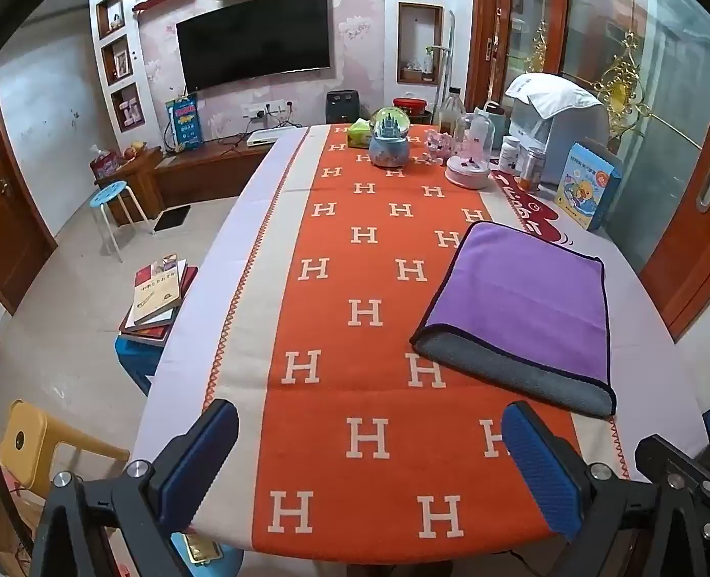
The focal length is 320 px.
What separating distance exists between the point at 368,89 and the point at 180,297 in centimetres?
200.5

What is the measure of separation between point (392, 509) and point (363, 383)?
151 mm

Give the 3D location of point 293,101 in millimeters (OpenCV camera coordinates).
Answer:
(-474, -1426, 2061)

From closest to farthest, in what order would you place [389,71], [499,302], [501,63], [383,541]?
[383,541] < [499,302] < [501,63] < [389,71]

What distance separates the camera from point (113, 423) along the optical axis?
3.368 ft

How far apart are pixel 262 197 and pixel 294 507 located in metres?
0.619

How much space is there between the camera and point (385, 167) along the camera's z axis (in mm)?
757

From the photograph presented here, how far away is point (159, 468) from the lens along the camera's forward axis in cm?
6.5

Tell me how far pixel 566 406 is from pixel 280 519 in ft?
1.199

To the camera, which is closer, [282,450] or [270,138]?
[282,450]

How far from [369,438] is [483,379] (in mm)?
158

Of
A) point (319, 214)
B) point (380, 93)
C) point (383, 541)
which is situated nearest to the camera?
point (383, 541)

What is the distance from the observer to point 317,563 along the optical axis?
70.4 centimetres

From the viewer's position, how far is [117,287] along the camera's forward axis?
162.5 centimetres

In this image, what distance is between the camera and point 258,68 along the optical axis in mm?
1817

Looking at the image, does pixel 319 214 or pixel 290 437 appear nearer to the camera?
pixel 290 437

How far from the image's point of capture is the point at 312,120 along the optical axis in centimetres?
216.4

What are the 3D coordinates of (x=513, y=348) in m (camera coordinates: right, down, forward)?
(0.209, 0.076, 0.375)

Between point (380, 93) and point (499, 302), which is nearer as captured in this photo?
point (499, 302)

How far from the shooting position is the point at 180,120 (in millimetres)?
2003

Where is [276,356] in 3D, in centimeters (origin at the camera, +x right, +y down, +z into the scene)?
(-10.1, 8.6, 38.8)

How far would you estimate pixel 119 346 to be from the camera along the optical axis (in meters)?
0.722

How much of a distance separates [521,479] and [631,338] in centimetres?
33.8
